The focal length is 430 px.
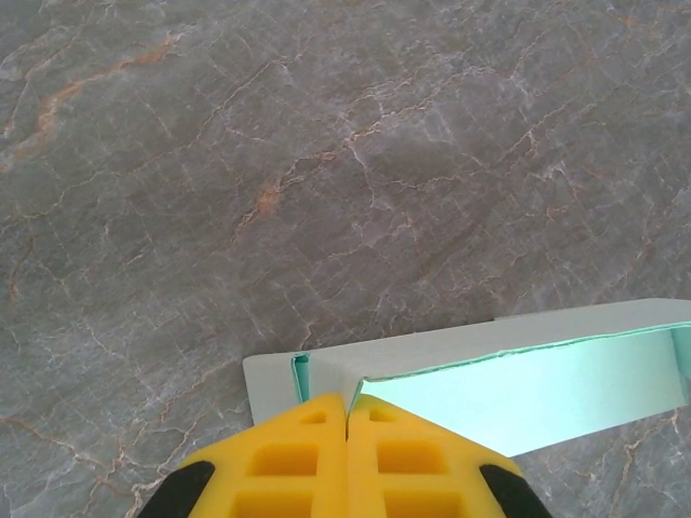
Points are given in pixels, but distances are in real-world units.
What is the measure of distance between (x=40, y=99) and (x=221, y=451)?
0.721 ft

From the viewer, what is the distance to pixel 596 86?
33.5cm

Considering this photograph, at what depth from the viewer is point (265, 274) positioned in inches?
8.82

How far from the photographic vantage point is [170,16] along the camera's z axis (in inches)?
9.32

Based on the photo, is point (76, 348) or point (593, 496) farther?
point (593, 496)

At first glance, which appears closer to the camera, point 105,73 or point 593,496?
point 105,73

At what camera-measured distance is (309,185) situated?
24.2 centimetres

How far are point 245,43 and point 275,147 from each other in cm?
6.6

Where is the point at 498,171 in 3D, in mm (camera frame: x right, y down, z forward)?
(107, -60, 287)

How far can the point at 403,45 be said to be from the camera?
28.4 centimetres

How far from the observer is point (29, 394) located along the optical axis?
0.182 meters

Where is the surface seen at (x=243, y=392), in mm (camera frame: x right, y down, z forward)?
(-48, 65, 209)

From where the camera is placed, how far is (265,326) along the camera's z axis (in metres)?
0.219

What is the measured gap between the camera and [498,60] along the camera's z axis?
308mm

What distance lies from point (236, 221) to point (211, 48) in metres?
0.104

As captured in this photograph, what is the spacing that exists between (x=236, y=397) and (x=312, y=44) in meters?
0.211

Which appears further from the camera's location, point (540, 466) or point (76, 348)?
point (540, 466)

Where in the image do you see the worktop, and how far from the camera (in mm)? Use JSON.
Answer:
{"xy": [432, 162], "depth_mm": 272}
